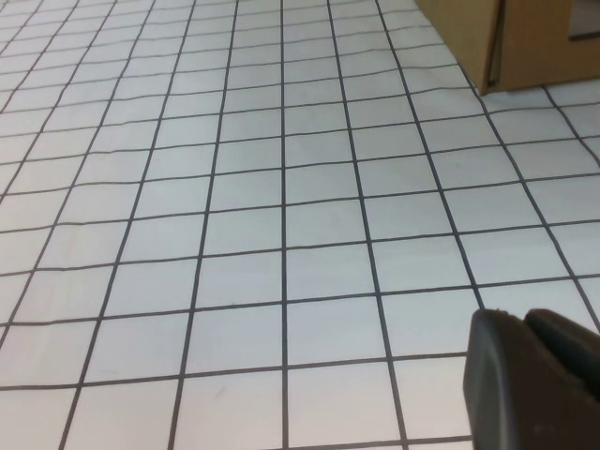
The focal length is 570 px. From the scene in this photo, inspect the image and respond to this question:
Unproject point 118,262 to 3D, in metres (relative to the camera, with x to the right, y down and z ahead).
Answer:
(-0.101, 0.017, 0.329)

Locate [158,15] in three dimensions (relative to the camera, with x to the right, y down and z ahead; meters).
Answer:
(-0.144, -0.232, 0.610)

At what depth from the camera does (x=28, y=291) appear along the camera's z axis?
1.049 feet

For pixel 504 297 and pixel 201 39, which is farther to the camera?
pixel 201 39

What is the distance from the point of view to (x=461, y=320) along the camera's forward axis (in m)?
0.275

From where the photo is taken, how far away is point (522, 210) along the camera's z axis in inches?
12.94

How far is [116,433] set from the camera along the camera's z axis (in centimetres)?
24.9

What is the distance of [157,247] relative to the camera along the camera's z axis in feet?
1.099

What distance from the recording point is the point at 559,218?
0.320 metres

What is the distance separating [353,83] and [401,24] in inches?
4.58

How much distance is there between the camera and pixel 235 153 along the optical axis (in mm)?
401

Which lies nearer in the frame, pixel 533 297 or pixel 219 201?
pixel 533 297

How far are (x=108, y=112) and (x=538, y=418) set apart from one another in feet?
1.463

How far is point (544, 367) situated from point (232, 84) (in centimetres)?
42.4

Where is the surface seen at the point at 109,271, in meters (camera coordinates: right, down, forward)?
(-0.105, 0.022, 0.325)

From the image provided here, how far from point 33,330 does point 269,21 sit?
393 mm

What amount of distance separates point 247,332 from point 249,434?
5.4 centimetres

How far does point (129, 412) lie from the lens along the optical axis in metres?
0.255

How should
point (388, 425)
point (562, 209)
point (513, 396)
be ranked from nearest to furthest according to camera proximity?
point (513, 396) < point (388, 425) < point (562, 209)

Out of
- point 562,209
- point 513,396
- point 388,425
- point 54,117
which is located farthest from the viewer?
point 54,117

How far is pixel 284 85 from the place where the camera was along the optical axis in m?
0.467

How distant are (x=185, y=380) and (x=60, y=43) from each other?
0.448 meters

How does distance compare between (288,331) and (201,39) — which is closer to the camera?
(288,331)
